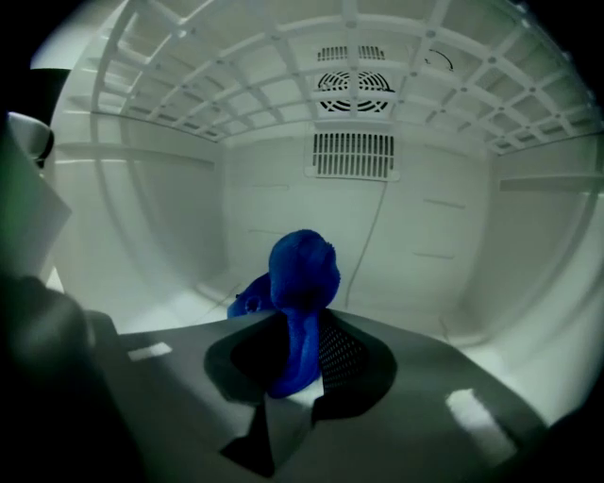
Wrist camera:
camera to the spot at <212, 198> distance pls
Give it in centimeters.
approximately 17.3 cm
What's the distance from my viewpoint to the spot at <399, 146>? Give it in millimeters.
approximately 120 mm
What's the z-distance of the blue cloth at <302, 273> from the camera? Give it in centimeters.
approximately 8.2 cm
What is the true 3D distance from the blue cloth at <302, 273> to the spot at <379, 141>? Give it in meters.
approximately 0.154 m
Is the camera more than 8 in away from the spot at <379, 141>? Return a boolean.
false
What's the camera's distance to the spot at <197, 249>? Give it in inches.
approximately 6.3 in
